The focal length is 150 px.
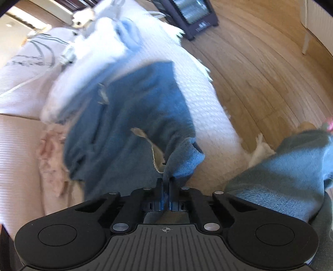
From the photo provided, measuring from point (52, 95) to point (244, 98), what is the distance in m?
0.681

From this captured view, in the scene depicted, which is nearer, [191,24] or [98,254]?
[98,254]

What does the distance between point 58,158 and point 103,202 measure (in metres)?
0.385

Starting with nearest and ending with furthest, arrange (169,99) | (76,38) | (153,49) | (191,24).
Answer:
(169,99) → (153,49) → (76,38) → (191,24)

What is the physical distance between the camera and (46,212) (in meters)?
0.367

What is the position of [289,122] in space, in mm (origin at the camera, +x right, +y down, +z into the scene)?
(446, -79, 435)

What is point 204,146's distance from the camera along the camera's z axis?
0.688ft

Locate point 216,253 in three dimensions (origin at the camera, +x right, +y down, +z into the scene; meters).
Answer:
(0.016, 0.037, 0.041)

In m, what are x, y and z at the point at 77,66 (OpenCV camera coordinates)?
(-0.203, -0.173, 0.272)

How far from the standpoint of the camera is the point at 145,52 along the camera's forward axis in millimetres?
285

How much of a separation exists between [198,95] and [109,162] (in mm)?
183

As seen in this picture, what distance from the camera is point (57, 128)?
0.415 meters

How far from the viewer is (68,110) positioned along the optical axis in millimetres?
342

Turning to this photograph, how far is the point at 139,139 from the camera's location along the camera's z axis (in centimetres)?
22.1

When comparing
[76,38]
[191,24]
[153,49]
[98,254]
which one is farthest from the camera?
[191,24]

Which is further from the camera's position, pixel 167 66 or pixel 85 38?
pixel 85 38

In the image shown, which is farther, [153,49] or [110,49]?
[153,49]

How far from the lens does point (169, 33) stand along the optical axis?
0.386 m

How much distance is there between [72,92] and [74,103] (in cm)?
4.3

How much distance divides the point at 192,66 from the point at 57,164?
1.385 feet

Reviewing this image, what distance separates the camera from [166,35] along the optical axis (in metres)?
0.341

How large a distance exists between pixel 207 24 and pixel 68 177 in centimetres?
99.0

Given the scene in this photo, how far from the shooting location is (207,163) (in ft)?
0.669
